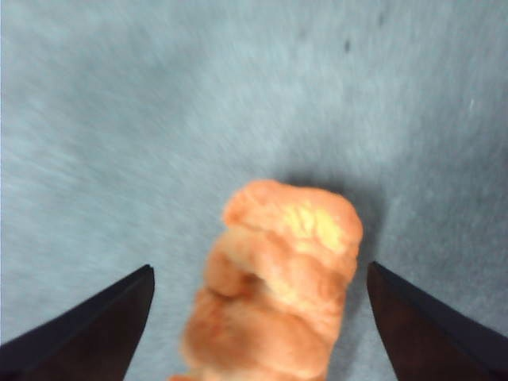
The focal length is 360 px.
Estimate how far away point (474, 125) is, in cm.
16.1
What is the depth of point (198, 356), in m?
0.123
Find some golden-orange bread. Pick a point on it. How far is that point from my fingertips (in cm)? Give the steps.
Where the fingertips would meet: at (263, 275), depth ≈ 12.3 cm
Golden-orange bread: at (265, 319), depth ≈ 12.0 cm
Ahead = object depth − fingertip depth = 12.0 − 12.3 = -0.3 cm
Right of the fingertips ≈ 0.1 cm
Down from the fingertips ≈ 1.4 cm
Straight-line distance = √(ahead² + right² + down²) = √((-0.3)² + 0.1² + 1.4²) = 1.4 cm
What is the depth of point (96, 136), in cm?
20.2
